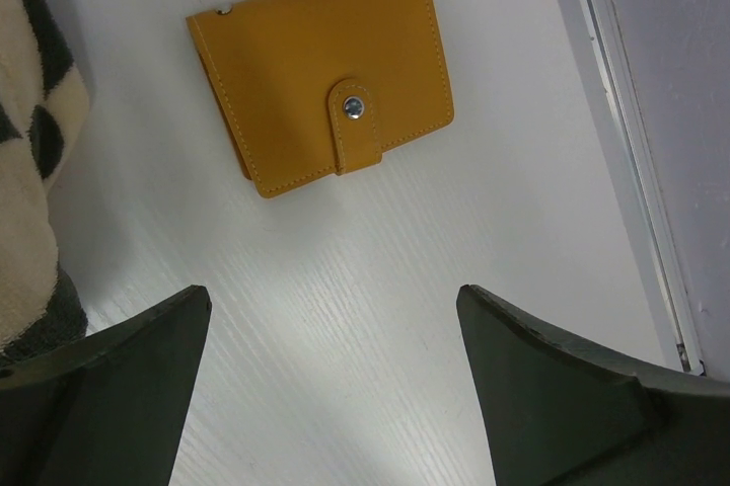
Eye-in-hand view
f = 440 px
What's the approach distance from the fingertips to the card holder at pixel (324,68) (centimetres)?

10 cm.

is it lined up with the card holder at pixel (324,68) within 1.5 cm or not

No.

